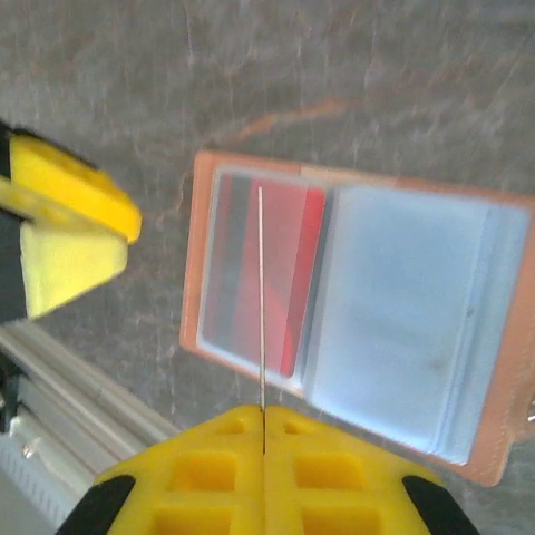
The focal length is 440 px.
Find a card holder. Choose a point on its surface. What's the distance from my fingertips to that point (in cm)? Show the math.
Where the fingertips would meet: at (269, 427), depth ≈ 9.3 cm
Card holder: at (443, 361), depth ≈ 15.5 cm
Forward = object depth - fingertip depth = 15.5 - 9.3 = 6.2 cm
Right of the fingertips ≈ 6.2 cm
Down from the fingertips ≈ 0.0 cm
Total distance = √(forward² + right² + down²) = √(6.2² + 6.2² + 0.0²) = 8.8 cm
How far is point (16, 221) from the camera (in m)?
0.137
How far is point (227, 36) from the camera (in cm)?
20.5
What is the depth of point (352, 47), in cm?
17.2
